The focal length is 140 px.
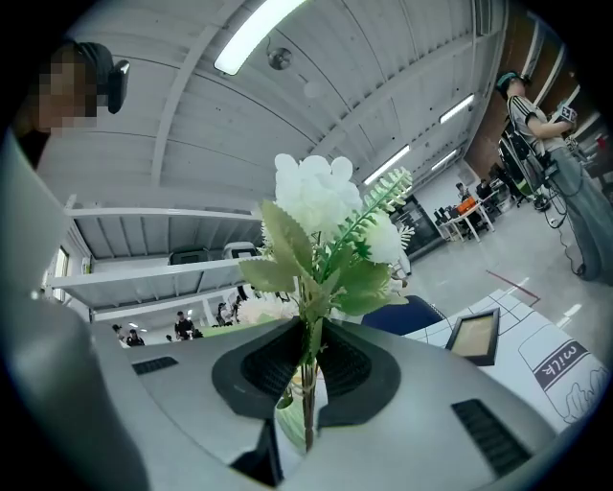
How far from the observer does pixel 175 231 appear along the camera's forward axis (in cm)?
94.2

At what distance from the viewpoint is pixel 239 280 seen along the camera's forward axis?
1416 mm

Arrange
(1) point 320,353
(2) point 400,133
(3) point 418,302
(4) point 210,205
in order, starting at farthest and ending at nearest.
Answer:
(2) point 400,133 > (4) point 210,205 > (3) point 418,302 > (1) point 320,353

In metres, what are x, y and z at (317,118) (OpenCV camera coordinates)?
(0.120, -1.774, 1.614)

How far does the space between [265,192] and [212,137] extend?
133.4cm

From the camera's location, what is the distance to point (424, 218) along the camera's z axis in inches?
176.31

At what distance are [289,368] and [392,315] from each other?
25.12 inches

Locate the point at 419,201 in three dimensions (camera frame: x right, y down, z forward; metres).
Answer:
(4.138, -1.677, 4.532)

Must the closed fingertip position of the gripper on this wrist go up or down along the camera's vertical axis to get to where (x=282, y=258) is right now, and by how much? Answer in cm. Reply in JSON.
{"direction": "up", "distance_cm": 4.5}

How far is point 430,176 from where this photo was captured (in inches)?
161.38

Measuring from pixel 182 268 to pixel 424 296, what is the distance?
5.996 meters

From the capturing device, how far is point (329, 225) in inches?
4.12

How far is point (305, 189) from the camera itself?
0.106m

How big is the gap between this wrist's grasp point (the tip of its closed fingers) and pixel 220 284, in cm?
143.5

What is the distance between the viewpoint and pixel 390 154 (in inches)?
114.25

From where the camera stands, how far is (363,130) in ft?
6.662

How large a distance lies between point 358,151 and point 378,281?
3.214m

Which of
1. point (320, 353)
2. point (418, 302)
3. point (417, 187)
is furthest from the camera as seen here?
point (417, 187)

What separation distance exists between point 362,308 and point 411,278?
5959mm

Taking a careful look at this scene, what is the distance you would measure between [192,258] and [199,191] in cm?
146.6

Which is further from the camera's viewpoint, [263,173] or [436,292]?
[436,292]

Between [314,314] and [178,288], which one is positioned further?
[178,288]

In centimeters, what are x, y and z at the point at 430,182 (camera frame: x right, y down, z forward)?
(449.1, -235.7, 414.3)

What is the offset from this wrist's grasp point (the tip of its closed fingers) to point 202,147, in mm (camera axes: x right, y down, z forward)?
(-1257, -1235, 1181)

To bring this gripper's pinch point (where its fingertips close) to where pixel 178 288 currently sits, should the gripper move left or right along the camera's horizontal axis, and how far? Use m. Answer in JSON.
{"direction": "left", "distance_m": 1.006}

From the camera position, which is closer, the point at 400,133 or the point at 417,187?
the point at 400,133

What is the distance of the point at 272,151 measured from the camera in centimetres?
183.4
